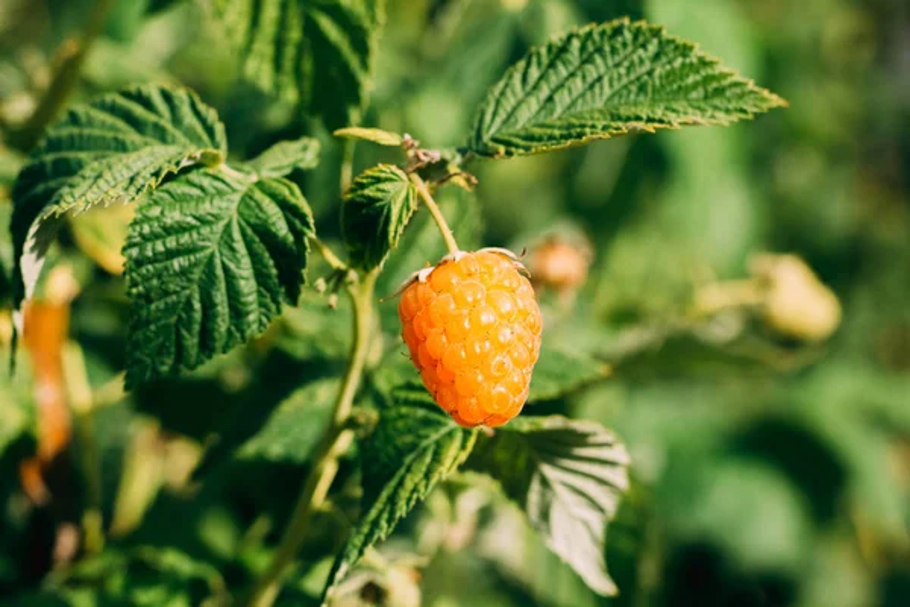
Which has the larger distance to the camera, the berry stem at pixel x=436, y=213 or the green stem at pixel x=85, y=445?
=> The green stem.
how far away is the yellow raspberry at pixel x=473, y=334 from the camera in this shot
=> 187 mm.
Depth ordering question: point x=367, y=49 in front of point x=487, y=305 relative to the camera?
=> Nope.
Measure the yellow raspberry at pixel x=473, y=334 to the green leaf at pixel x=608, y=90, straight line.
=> 41 mm.
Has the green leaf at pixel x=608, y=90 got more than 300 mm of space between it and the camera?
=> Nope.
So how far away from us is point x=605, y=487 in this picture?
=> 213 mm.
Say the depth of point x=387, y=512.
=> 187 mm.
